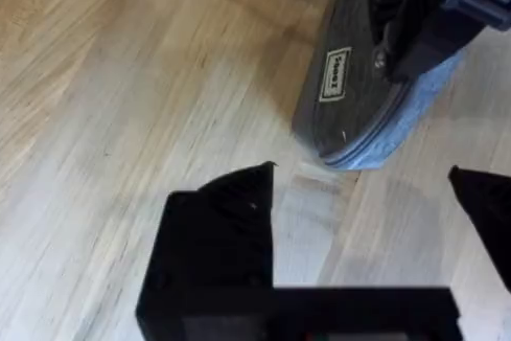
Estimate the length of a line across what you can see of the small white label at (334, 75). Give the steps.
Physical span ≈ 3.7 cm
Edge pixels: (331, 101), (338, 49)
Span in pixels = √((338 − 331)² + (101 − 49)²) = 52 px
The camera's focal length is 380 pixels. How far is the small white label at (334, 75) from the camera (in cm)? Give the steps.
Distance from the camera = focal length × physical span ÷ span in pixels = 380 × 3.7 ÷ 52 = 27.0 cm
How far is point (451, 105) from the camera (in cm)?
30.8
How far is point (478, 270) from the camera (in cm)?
28.6
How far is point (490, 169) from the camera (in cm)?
30.1
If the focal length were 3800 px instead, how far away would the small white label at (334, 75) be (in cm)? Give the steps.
Distance from the camera = focal length × physical span ÷ span in pixels = 3800 × 3.7 ÷ 52 = 270.4 cm
